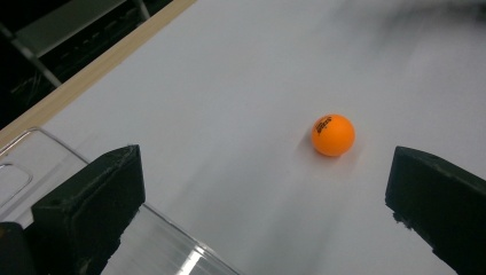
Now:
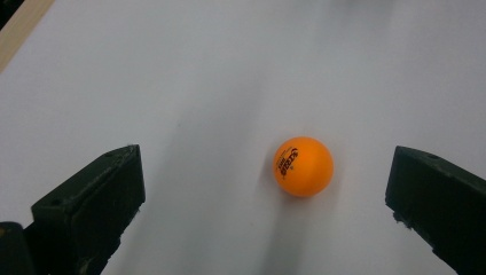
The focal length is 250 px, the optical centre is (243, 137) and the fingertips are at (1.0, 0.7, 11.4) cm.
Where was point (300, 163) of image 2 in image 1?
[331, 127]
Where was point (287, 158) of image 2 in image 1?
[323, 122]
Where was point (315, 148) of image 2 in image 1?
[344, 121]
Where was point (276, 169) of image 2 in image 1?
[314, 130]
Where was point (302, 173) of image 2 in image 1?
[332, 133]
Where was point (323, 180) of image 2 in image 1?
[346, 143]
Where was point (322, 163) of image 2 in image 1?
[347, 132]
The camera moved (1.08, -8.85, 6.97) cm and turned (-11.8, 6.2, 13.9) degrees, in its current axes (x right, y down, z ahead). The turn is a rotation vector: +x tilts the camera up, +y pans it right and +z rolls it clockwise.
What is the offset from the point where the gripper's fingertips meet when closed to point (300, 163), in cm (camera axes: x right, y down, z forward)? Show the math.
In image 1: (331, 127)
Lens distortion: small
With the camera's turn undone = (331, 127) rotated by (11.8, -6.2, -13.9) degrees = (293, 58)
Disparity in y = 58 − 163 = -105 px
Pixels from centre = 58 − 137 = -79 px
Depth = (focal length × move down − pixels from centre × move ahead) ÷ disparity = (250 × (-8.85) − (-79) × 6.97) ÷ (-105) = (-2212.5 − (-550.63)) ÷ (-105) = -1661.87 ÷ (-105) = 15.8 cm
Right of the camera = (x − centre x) × depth ÷ focal length = (300 − 243) × 15.8 ÷ 250 = 3.6 cm
Down from the camera = (y − centre y) × depth ÷ focal length = (163 − 137) × 15.8 ÷ 250 = 1.6 cm
From the fingertips = (right, down, depth) − fingertips = (3.6, 1.6, 15.8) − (1.0, 0.7, 11.4) = (2.6, 0.9, 4.4) cm
Between the fingers? no
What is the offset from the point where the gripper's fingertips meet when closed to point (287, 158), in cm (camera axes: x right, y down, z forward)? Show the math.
In image 1: (323, 122)
Lens distortion: small
With the camera's turn undone = (323, 122) rotated by (11.8, -6.2, -13.9) degrees = (285, 54)
Disparity in y = 54 − 158 = -104 px
Pixels from centre = 54 − 137 = -83 px
Depth = (focal length × move down − pixels from centre × move ahead) ÷ disparity = (250 × (-8.85) − (-83) × 6.97) ÷ (-104) = (-2212.5 − (-578.51)) ÷ (-104) = -1633.99 ÷ (-104) = 15.7 cm
Right of the camera = (x − centre x) × depth ÷ focal length = (287 − 243) × 15.7 ÷ 250 = 2.8 cm
Down from the camera = (y − centre y) × depth ÷ focal length = (158 − 137) × 15.7 ÷ 250 = 1.3 cm
From the fingertips = (right, down, depth) − fingertips = (2.8, 1.3, 15.7) − (1.0, 0.7, 11.4) = (1.8, 0.6, 4.3) cm
Between the fingers? no
